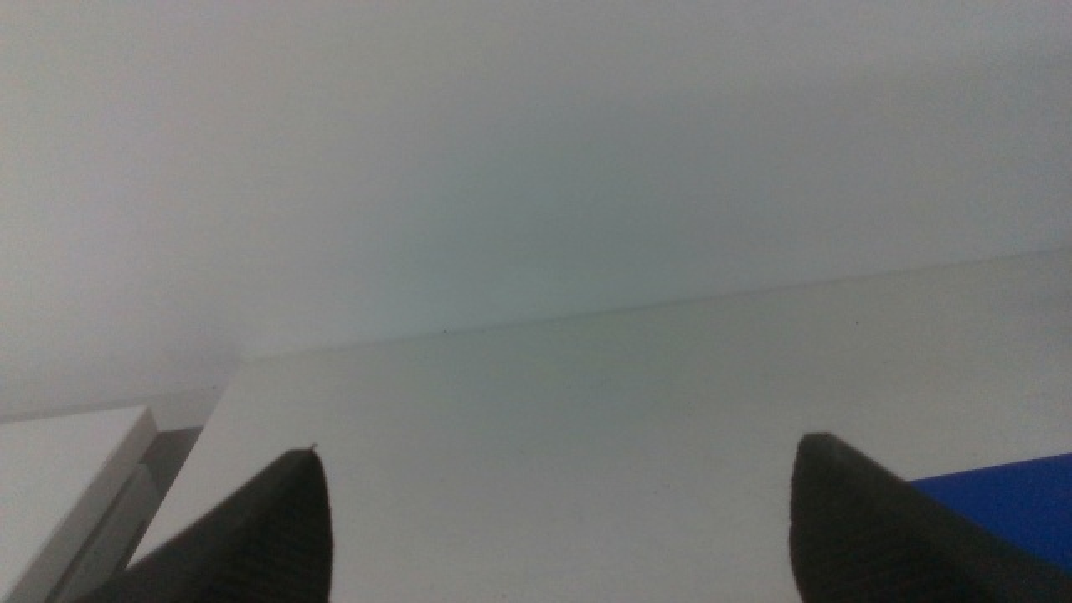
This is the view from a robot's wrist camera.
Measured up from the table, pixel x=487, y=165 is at 14.2cm.
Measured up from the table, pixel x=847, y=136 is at 12.6cm.
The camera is 27.7cm above the table.
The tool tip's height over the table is 20.3cm.
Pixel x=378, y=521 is 0.0cm above the table.
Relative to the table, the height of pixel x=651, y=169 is 12.1cm.
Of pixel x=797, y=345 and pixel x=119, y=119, pixel x=119, y=119 is higher.
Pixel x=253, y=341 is 1.6cm above the table.
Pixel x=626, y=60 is 20.8cm above the table.
